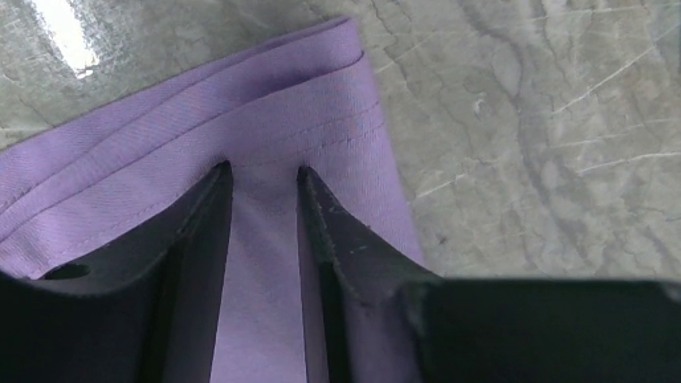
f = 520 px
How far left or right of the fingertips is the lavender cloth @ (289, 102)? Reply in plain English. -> Something like 0.8 centimetres to the right.
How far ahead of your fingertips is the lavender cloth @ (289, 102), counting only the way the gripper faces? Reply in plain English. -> That'd be 1.4 centimetres.
